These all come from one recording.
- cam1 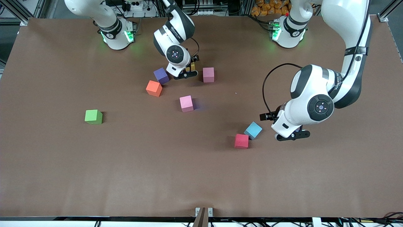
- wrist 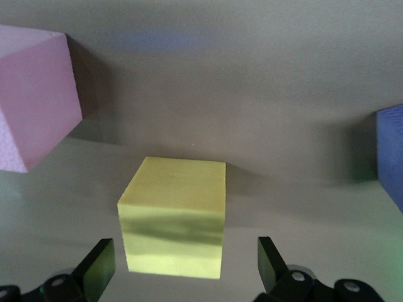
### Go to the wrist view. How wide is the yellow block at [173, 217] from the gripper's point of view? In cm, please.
6.2

